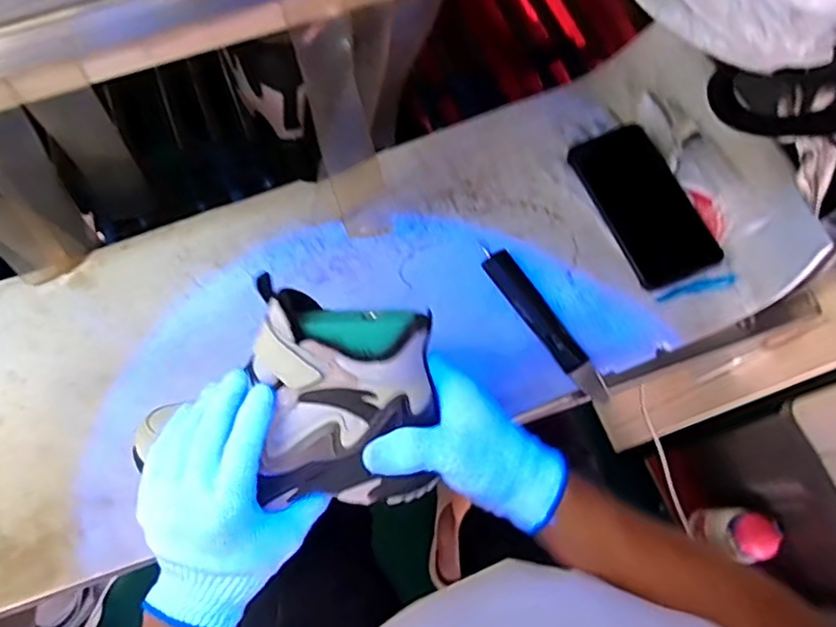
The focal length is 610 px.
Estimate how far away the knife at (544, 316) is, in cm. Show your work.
Edges: (488, 251), (605, 401)
Real size parallel to the image plane: about 17.7 cm
Size in the image = sqrt((605 - 488)^2 + (401 - 251)^2) = 190 px
Depth = focal length * real size / size in the image = 610 * 17.7 / 190 = 56.8 cm
